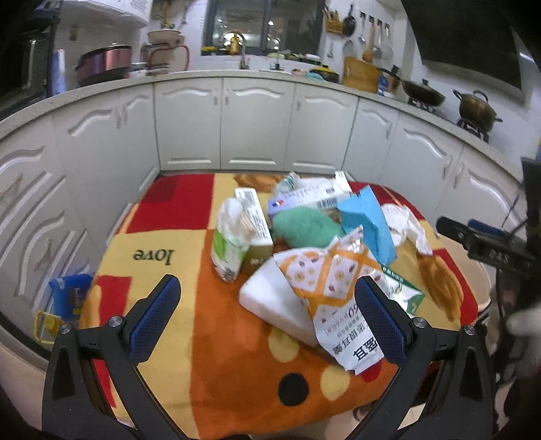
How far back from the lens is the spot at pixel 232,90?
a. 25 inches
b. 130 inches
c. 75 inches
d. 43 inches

d

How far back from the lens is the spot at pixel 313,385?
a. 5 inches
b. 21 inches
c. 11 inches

a

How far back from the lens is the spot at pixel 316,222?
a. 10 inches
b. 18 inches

a

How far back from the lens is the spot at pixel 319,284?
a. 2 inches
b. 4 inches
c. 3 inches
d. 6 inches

d

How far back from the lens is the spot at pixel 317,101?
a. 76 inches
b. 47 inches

b

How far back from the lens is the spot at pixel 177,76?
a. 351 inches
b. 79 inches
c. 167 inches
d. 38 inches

d

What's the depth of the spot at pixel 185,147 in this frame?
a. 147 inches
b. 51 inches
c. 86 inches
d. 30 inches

b

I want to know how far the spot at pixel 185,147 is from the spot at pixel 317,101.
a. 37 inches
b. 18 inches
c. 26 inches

a

